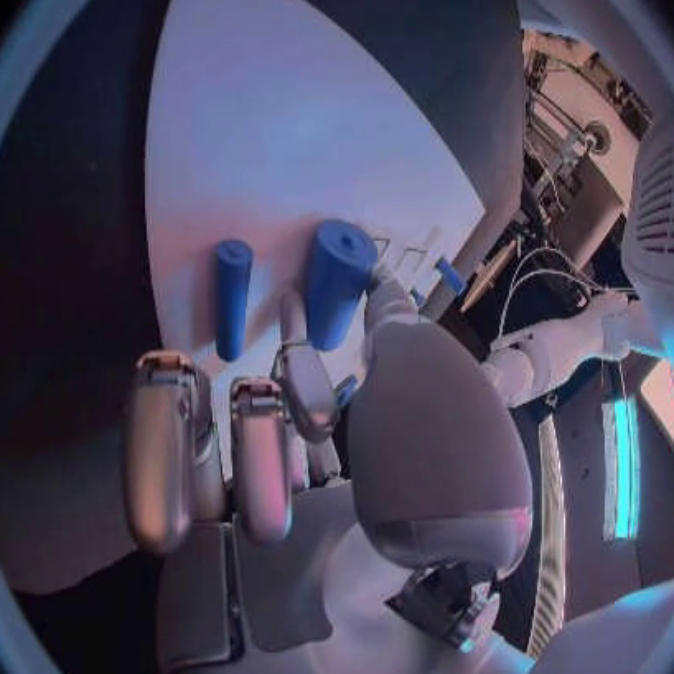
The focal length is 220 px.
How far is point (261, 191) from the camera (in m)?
0.075
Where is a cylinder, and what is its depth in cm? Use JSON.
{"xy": [231, 257], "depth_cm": 7.3}
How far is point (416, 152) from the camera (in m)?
0.112
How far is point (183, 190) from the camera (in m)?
0.054
